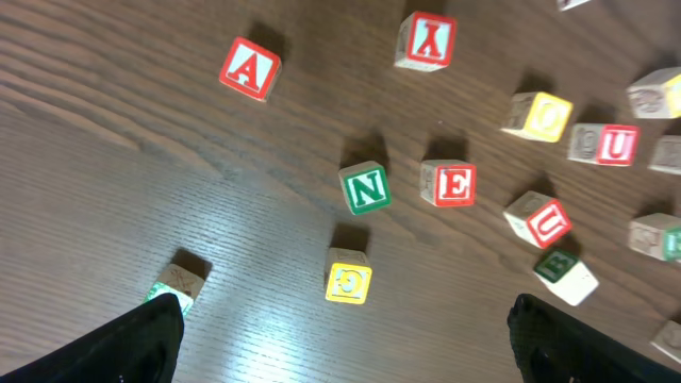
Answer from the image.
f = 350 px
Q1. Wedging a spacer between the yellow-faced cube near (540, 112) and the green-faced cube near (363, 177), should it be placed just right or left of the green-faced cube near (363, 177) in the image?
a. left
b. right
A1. b. right

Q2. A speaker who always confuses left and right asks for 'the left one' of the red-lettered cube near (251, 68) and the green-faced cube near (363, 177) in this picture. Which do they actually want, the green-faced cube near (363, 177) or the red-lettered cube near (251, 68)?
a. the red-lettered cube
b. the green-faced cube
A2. b. the green-faced cube

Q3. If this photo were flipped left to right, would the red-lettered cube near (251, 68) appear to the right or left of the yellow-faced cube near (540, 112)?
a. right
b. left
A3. a. right

